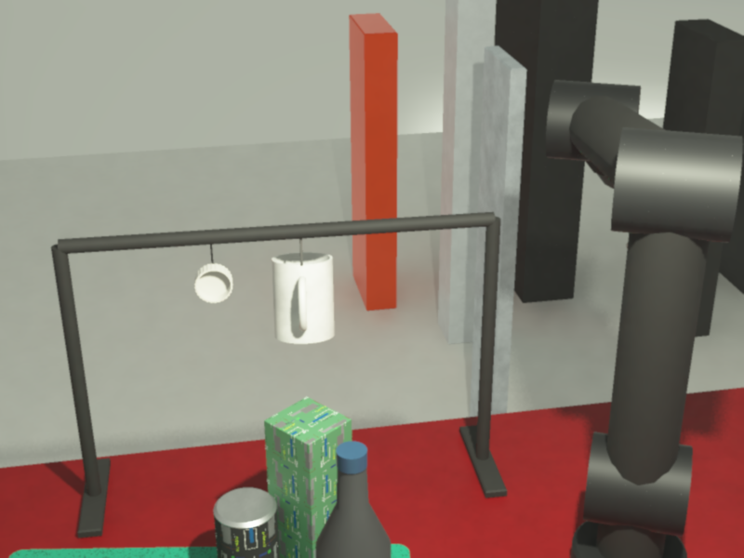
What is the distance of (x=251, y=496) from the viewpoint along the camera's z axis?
1281 mm

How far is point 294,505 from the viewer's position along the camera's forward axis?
1265 millimetres

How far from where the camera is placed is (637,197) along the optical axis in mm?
1031

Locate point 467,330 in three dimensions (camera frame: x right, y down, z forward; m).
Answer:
(0.323, 0.175, 3.664)

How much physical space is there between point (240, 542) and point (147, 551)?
178mm

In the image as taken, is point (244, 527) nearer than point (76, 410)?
Yes

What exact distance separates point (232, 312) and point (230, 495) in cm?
264.5

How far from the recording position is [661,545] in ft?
4.198

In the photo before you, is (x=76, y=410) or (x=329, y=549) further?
(x=76, y=410)

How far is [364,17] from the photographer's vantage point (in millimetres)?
3683

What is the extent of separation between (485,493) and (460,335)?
2.226 meters

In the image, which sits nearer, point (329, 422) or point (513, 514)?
point (329, 422)

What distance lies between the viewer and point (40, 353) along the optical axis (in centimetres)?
363.8

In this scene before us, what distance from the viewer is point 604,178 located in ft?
4.949

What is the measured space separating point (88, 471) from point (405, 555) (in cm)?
43.2

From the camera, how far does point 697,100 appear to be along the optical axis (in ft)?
11.175

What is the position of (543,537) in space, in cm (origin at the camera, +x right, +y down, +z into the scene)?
(22.0, 33.0, 138.2)

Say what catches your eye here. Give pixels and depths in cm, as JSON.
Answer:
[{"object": "mug", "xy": [303, 298], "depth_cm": 132.5}]
